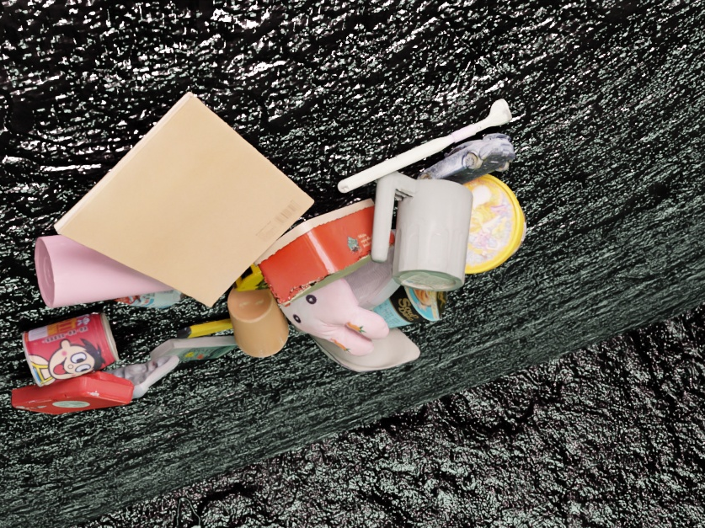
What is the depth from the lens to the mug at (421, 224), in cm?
83.9
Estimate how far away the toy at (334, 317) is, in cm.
98.8
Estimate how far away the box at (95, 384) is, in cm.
101.2
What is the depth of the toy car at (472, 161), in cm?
84.8
